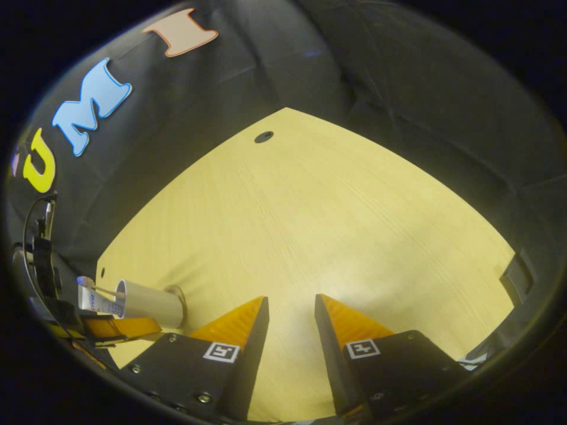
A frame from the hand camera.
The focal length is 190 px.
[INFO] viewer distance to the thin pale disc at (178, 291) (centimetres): 30.0
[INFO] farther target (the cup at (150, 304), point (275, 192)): point (275, 192)
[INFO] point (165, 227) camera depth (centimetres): 43.7
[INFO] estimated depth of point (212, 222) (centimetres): 36.4
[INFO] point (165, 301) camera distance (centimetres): 23.3
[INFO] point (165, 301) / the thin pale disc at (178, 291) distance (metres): 0.070
